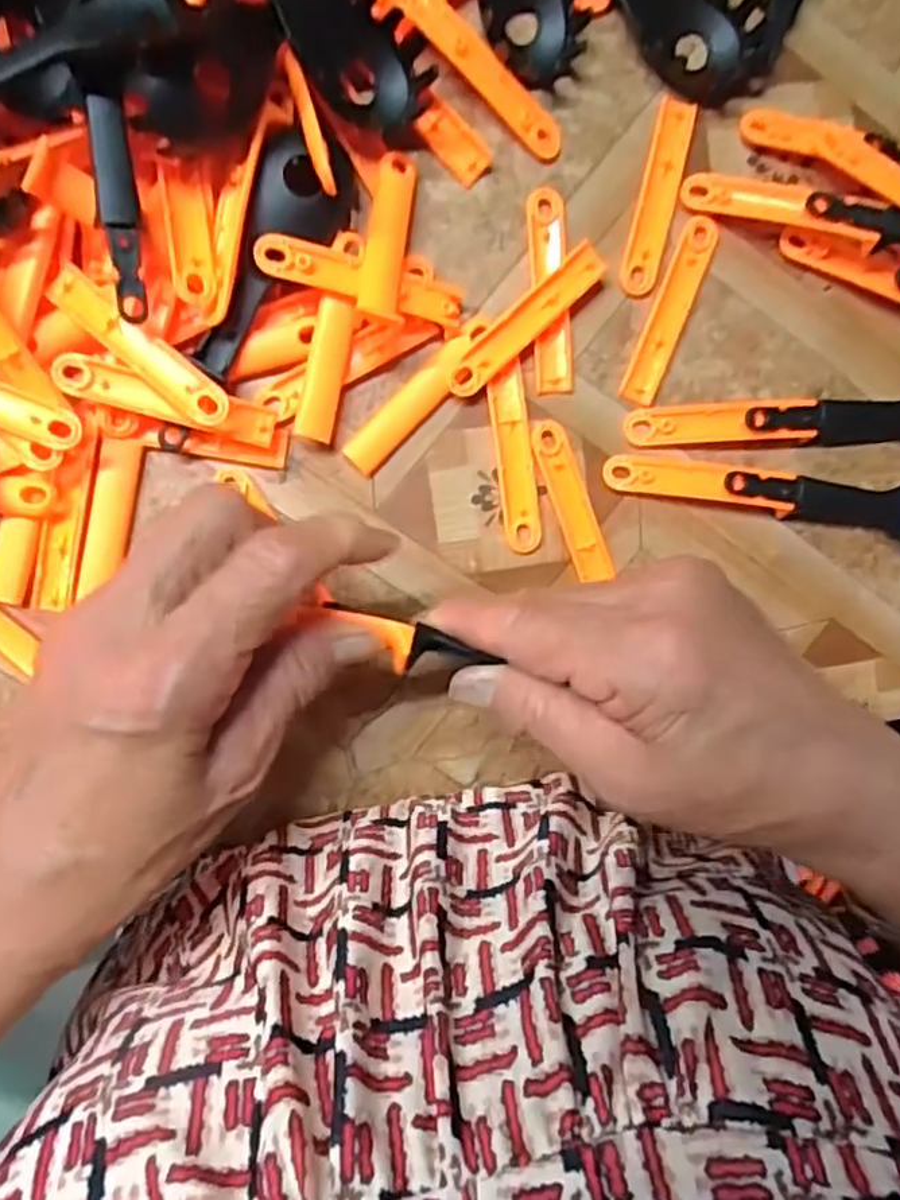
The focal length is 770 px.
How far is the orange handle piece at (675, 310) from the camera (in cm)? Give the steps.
Endpoints: (707, 217), (631, 405)
Physical span ≈ 8.0 cm
Apparent span = √((707 − 631)² + (405 − 217)²) = 203 px
Depth = focal length × physical span ÷ apparent span = 770 × 8.0 ÷ 203 = 30.3 cm
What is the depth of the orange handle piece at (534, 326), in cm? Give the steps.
Endpoints: (450, 390), (597, 254)
Physical span ≈ 7.7 cm
Apparent span = √((597 − 450)² + (390 − 254)²) = 200 px
Depth = focal length × physical span ÷ apparent span = 770 × 7.7 ÷ 200 = 29.6 cm
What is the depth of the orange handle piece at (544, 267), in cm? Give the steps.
Endpoints: (544, 185), (555, 393)
Physical span ≈ 8.1 cm
Apparent span = √((555 − 544)² + (393 − 185)²) = 208 px
Depth = focal length × physical span ÷ apparent span = 770 × 8.1 ÷ 208 = 30.0 cm
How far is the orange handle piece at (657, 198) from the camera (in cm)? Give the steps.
Endpoints: (681, 100), (633, 297)
Physical span ≈ 8.0 cm
Apparent span = √((681 − 633)² + (297 − 100)²) = 203 px
Depth = focal length × physical span ÷ apparent span = 770 × 8.0 ÷ 203 = 30.3 cm
